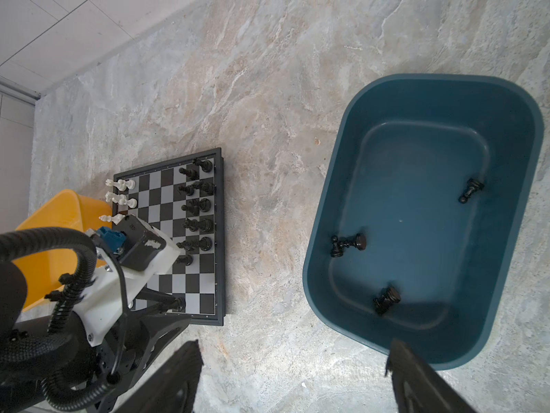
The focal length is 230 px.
If the gripper's fingertips can travel only 10 cm, is the dark teal tray near (421, 171) out of reach?
yes
Would the fingertips undershoot the board near (168, 200) if the gripper advanced 17 cm?
yes
Given the board near (168, 200), is the dark teal tray near (421, 171) left or right of it in the image?
right
